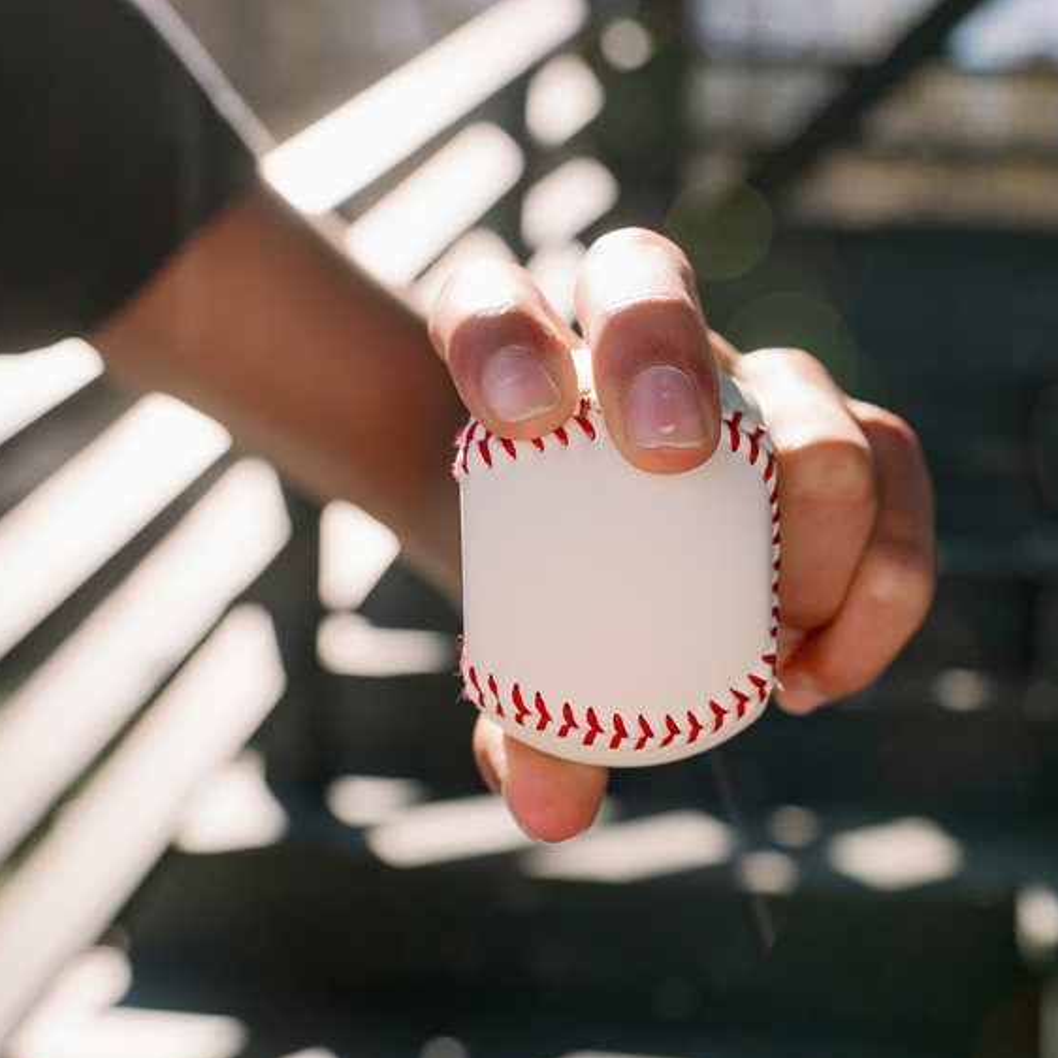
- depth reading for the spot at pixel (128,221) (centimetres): 36.2
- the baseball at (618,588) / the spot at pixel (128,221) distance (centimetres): 15.8
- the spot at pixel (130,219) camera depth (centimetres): 36.2
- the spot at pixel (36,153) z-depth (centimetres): 36.3
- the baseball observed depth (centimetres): 28.2
